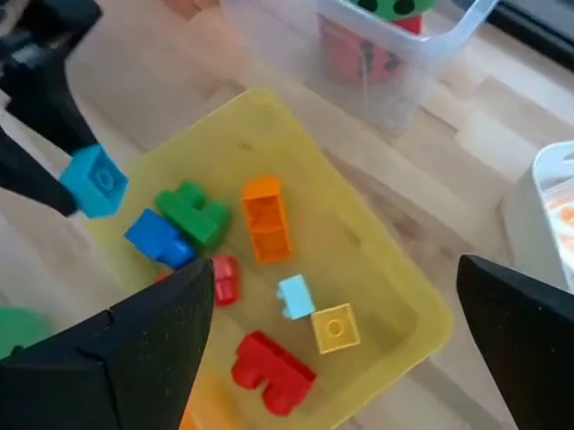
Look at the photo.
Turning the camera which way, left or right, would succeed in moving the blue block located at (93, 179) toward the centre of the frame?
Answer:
Left
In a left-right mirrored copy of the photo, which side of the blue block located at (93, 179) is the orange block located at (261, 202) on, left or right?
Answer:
Left
